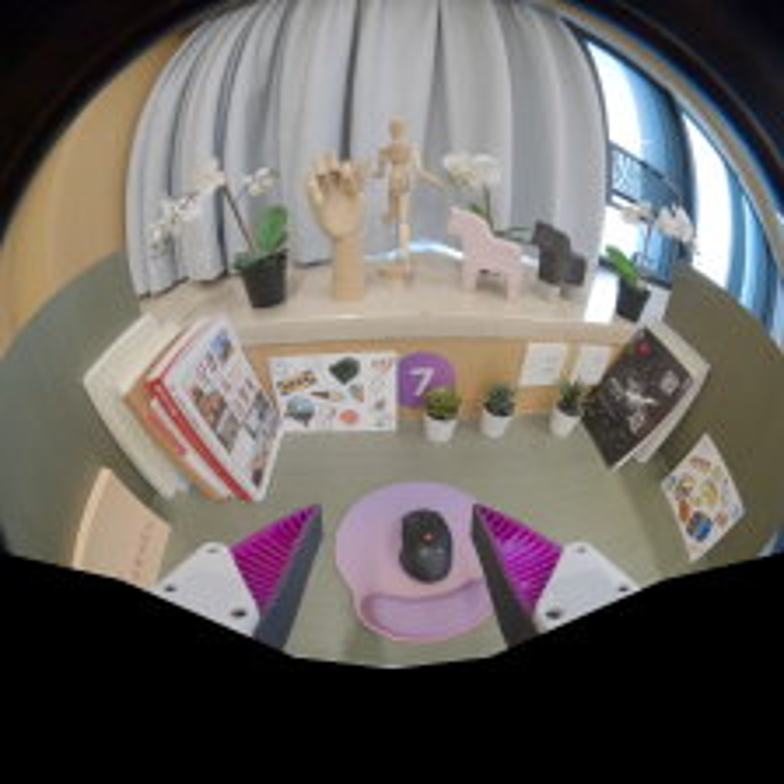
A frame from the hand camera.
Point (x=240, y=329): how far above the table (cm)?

20.8

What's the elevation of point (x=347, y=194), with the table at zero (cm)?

39.5

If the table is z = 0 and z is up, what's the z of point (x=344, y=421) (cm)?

2.3

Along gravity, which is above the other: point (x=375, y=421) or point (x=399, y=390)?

point (x=399, y=390)

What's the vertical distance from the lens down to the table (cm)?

40.6

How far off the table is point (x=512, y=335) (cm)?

18.1

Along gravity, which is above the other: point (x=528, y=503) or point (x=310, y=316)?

point (x=310, y=316)

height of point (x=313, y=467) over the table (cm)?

0.0

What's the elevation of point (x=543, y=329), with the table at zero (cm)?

19.5

